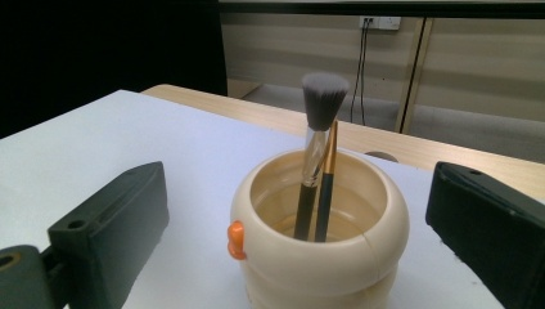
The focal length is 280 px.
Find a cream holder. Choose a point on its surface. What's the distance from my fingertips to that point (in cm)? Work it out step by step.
Where the fingertips would meet: pixel (294, 170), depth ≈ 11.2 cm
Cream holder: pixel (336, 273), depth ≈ 13.0 cm
Ahead = object depth − fingertip depth = 13.0 − 11.2 = 1.8 cm
Right of the fingertips ≈ 2.1 cm
Down from the fingertips ≈ 4.9 cm
Straight-line distance = √(ahead² + right² + down²) = √(1.8² + 2.1² + 4.9²) = 5.6 cm
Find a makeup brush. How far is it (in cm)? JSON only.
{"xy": [324, 85], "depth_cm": 15.2}
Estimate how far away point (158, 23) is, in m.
1.22
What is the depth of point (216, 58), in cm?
137.9
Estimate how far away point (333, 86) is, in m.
0.15
